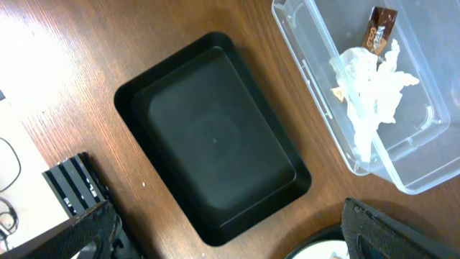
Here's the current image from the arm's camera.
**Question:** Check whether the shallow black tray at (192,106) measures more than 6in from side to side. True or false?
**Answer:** true

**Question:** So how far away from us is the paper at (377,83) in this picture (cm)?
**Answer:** ~33.9cm

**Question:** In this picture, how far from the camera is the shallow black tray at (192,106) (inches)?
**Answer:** ~14.3in

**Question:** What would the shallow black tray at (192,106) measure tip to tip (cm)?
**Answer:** ~28.0cm

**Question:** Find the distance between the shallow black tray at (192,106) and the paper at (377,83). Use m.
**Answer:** ~0.278m

